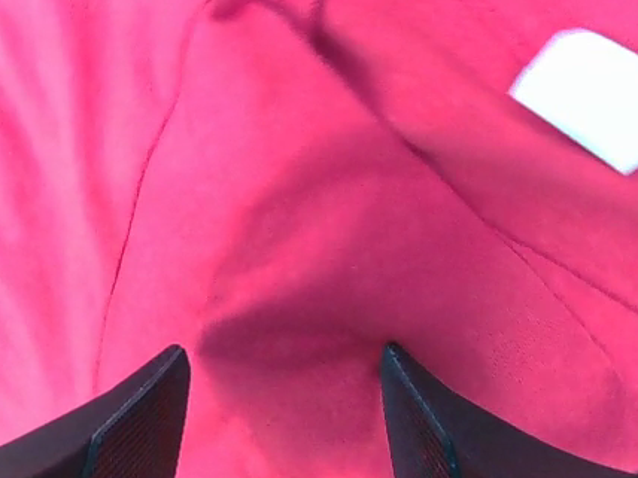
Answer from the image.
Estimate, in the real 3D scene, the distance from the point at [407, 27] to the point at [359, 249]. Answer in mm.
50 mm

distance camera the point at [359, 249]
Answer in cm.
13.8 cm

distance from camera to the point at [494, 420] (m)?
0.093 m

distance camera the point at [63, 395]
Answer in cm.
17.9 cm

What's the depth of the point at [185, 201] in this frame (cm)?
14.6 cm

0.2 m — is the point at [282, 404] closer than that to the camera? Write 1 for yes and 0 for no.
1

